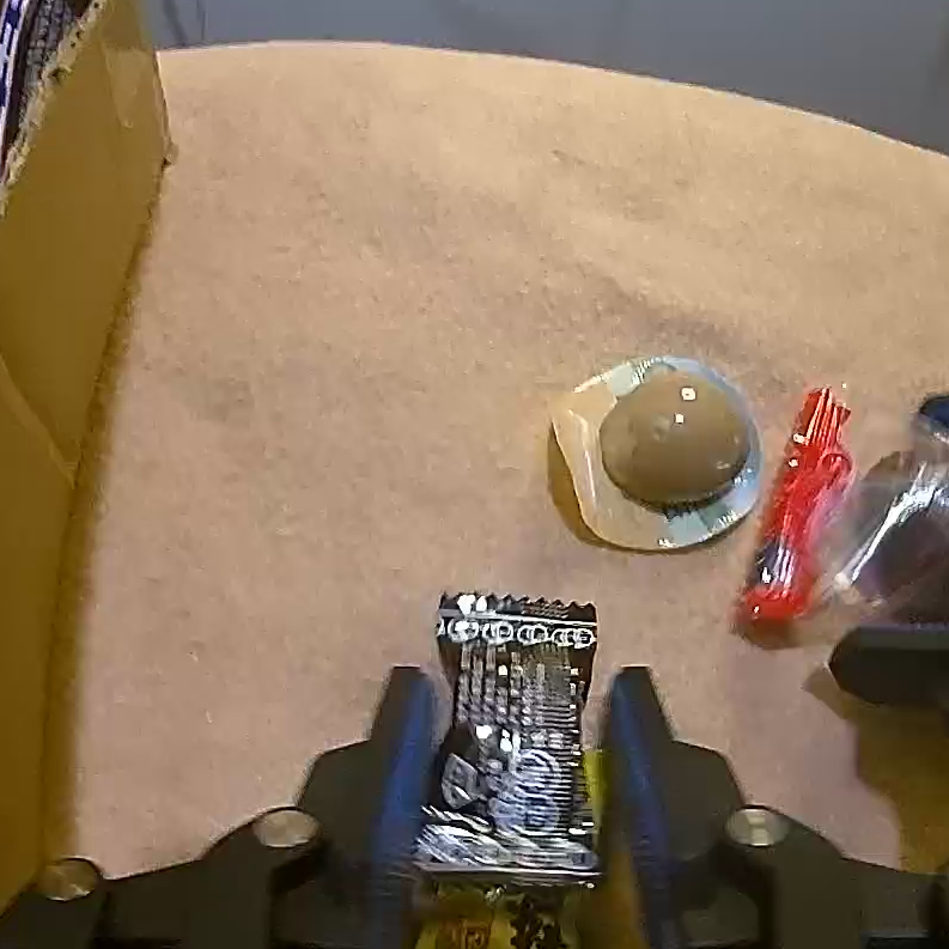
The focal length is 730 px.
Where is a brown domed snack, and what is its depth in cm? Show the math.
Pixel: (670, 436)
Endpoints: (627, 395), (722, 489)
Size in the image = sqrt((722 - 627)^2 + (489 - 395)^2) = 134 px
Physical size: about 2.7 cm
Depth = focal length * physical size / size in the image = 730 * 2.7 / 134 = 14.7 cm
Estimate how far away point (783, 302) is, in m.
0.172
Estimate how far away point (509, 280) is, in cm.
15.9
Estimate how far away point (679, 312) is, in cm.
16.4
